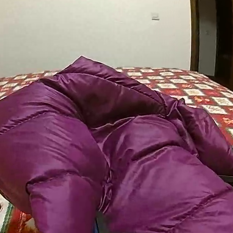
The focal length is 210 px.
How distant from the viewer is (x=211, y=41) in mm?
3415

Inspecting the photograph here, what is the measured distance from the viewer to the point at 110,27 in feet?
6.320

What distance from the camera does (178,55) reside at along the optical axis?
7.414ft

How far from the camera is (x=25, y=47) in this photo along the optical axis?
5.685 ft

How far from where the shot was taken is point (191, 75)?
125.4 cm

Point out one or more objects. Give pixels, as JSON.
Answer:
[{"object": "shiny purple puffer jacket", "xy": [139, 159]}]

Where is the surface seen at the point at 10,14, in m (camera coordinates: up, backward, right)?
(0.973, -1.604, -0.876)

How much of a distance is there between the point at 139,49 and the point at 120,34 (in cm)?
23.5

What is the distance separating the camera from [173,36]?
7.116 ft

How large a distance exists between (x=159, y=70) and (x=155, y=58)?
91.7 cm

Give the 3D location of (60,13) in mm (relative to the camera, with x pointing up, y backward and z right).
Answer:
(956, -1750, -445)

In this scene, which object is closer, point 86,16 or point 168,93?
point 168,93

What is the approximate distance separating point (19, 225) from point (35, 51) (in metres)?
1.806

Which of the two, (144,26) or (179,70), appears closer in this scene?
(179,70)

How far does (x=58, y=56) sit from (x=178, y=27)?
1.326 metres

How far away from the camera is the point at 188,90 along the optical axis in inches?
35.49

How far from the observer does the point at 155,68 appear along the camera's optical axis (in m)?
1.407
